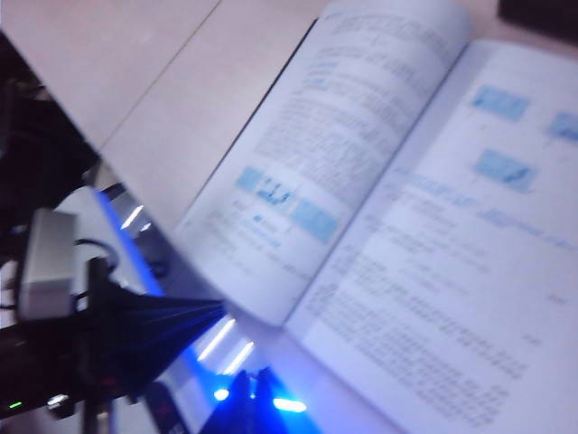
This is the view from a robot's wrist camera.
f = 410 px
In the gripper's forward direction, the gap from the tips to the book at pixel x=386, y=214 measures 187 mm.
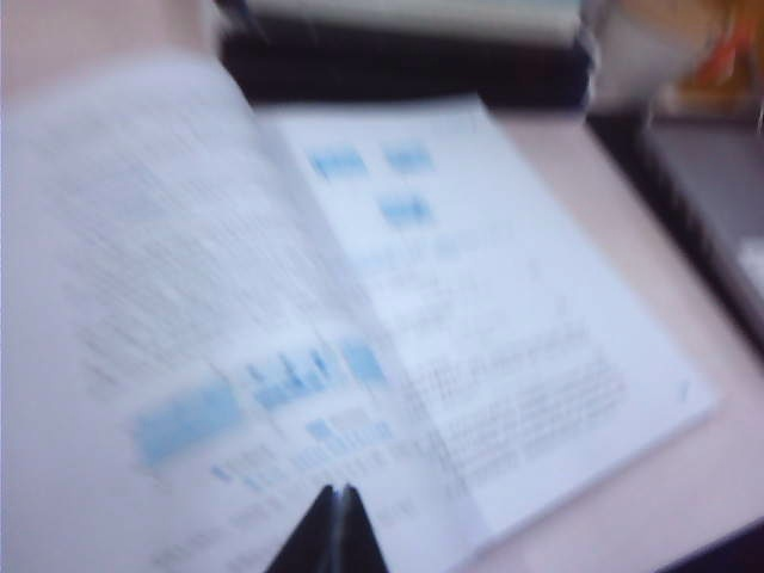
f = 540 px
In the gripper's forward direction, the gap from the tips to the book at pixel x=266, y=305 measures 109 mm.
